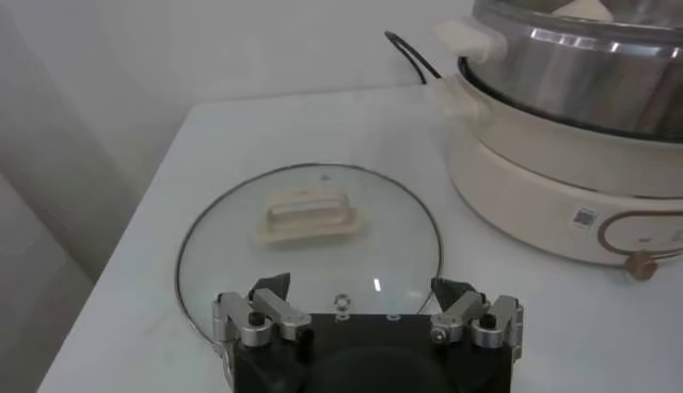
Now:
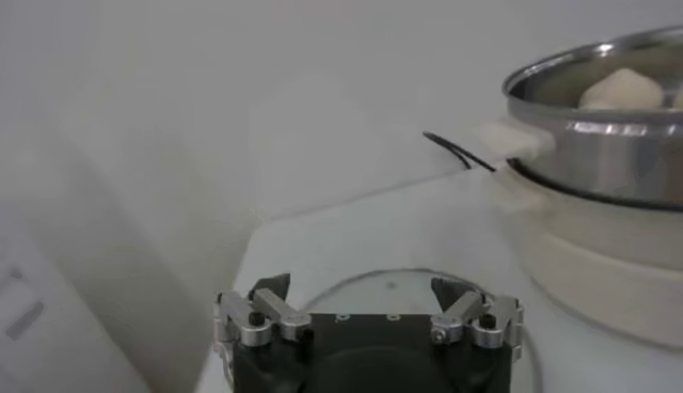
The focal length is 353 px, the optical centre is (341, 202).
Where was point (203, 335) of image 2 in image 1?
[126, 214]
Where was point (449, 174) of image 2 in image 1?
[403, 85]
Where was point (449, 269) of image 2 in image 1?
[383, 173]
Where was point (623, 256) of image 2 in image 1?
[538, 172]
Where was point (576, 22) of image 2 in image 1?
out of view
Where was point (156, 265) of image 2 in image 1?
[71, 131]
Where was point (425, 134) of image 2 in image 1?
[386, 33]
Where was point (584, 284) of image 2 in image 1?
[499, 196]
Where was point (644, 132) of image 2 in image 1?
[591, 47]
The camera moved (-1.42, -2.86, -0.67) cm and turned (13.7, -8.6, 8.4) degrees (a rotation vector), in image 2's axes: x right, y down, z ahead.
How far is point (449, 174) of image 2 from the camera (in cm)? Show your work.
Match in image 1: (403, 85)
Lens distortion: small
Corrected for the turn = (403, 85) rotated by (-13.7, 8.6, -8.4) degrees = (443, 159)
Disparity in y = 159 - 174 = -15 px
Pixels from centre = 159 - 202 = -43 px
Depth = (focal length * move down - pixels from centre * move ahead) / disparity = (353 * (-2.86) - (-43) * (-0.67)) / (-15) = (-1009.58 - 28.81) / (-15) = -1038.39 / (-15) = 69.2 cm
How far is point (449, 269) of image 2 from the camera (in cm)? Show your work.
Match in image 1: (383, 173)
Lens distortion: small
Corrected for the turn = (383, 173) rotated by (-13.7, 8.6, -8.4) degrees = (440, 248)
Disparity in y = 248 - 269 = -21 px
Pixels from centre = 248 - 202 = 46 px
Depth = (focal length * move down - pixels from centre * move ahead) / disparity = (353 * (-2.86) - 46 * (-0.67)) / (-21) = (-1009.58 - (-30.82)) / (-21) = -978.76 / (-21) = 46.6 cm
